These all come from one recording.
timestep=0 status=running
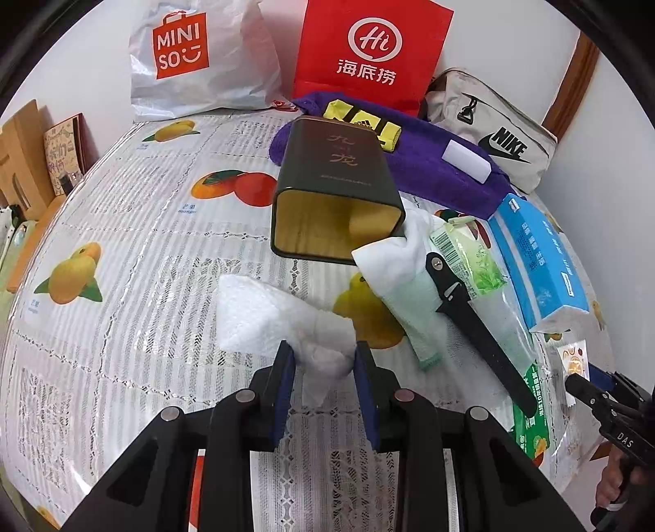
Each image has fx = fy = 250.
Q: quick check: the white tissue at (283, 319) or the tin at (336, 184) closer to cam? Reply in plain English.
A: the white tissue
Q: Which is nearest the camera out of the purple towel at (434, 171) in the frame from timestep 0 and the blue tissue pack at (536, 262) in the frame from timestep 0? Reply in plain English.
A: The blue tissue pack is closest.
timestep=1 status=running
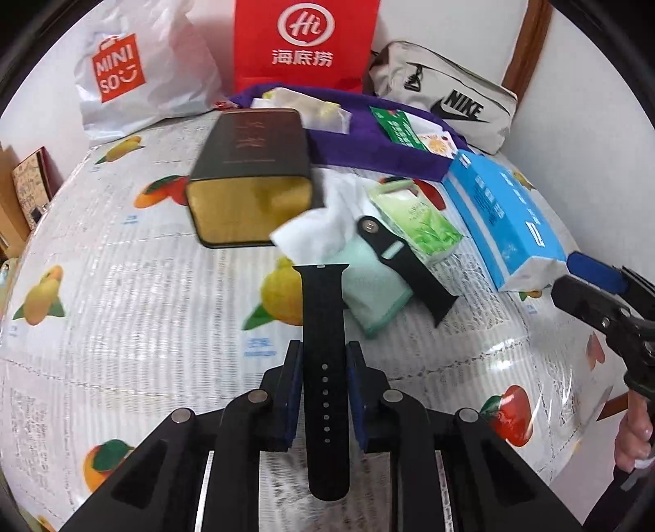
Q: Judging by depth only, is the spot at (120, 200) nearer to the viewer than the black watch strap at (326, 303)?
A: nope
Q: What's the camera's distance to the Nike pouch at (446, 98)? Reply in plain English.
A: 333 millimetres from the camera.
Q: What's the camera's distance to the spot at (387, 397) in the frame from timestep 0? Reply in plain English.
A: Depth: 79 millimetres.
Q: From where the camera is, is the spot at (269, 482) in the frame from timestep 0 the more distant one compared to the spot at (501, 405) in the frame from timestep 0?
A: nope
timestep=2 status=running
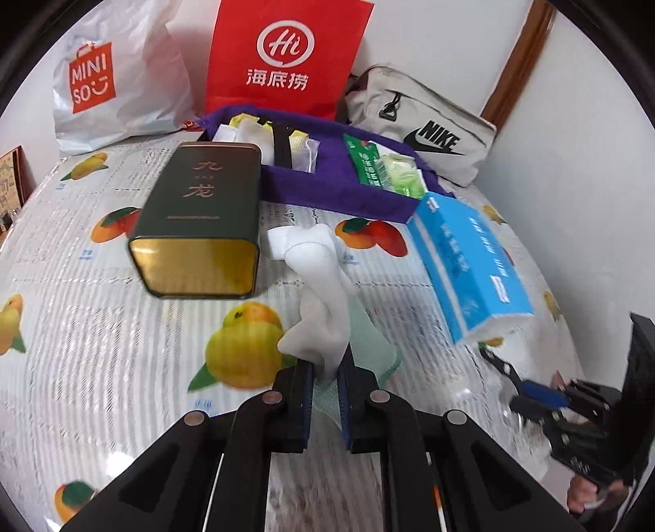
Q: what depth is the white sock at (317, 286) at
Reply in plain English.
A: Approximately 110 millimetres.
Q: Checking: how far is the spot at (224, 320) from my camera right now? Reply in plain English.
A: Estimated at 160 millimetres.
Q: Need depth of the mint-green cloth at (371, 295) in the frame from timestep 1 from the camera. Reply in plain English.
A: I'd say 154 millimetres.
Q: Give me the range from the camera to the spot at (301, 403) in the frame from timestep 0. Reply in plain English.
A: 127 millimetres or so.
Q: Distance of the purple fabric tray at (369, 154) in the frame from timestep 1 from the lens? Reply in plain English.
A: It's roughly 239 millimetres from the lens.
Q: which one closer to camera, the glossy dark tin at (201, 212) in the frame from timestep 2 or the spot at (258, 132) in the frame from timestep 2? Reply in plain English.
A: The glossy dark tin at (201, 212) in the frame from timestep 2 is nearer the lens.
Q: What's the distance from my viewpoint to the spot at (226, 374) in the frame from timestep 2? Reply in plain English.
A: The depth is 139 millimetres.
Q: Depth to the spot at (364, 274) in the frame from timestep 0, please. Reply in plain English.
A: About 154 millimetres.
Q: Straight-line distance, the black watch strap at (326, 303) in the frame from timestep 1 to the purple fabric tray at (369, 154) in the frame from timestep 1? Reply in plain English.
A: 190 millimetres or so.
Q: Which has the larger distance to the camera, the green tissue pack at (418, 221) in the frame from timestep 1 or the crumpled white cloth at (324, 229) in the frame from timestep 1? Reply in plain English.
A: The farther one is the green tissue pack.
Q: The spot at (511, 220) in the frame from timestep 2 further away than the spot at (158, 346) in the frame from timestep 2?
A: yep
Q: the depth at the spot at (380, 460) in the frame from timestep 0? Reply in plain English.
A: 115 millimetres or so.
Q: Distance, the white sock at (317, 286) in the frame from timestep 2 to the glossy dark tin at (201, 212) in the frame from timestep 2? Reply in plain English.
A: I'd say 80 millimetres.
